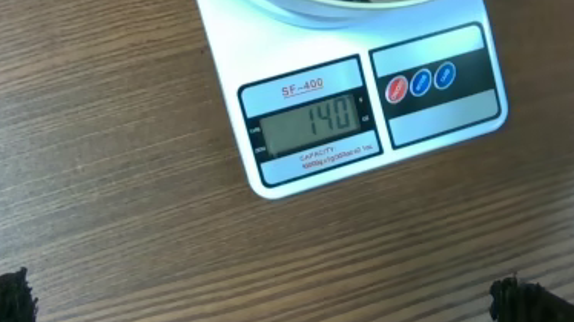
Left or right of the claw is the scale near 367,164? Right.
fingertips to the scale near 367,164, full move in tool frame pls Right 5.0 centimeters, down 6.4 centimeters and forward 16.2 centimeters.
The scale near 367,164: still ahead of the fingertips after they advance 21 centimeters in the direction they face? No.
